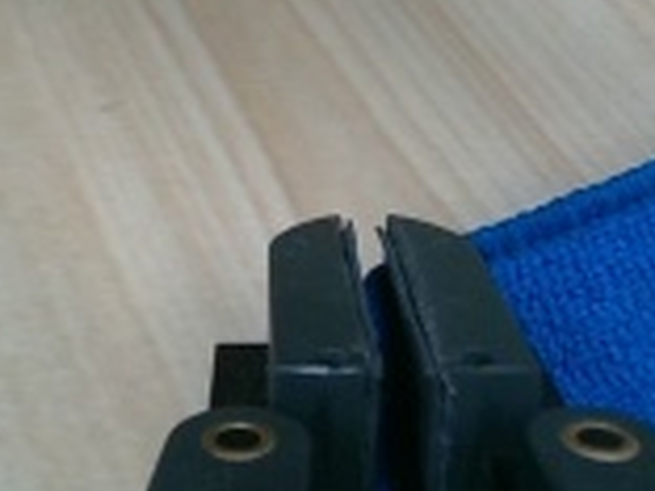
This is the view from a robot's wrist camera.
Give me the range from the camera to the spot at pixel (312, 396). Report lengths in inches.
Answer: 2.9
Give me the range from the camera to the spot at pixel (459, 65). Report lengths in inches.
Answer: 6.2
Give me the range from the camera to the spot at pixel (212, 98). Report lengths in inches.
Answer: 6.1
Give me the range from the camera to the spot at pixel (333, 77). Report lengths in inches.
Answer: 6.1
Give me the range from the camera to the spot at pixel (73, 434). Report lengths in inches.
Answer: 5.0
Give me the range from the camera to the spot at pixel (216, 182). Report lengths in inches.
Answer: 5.8
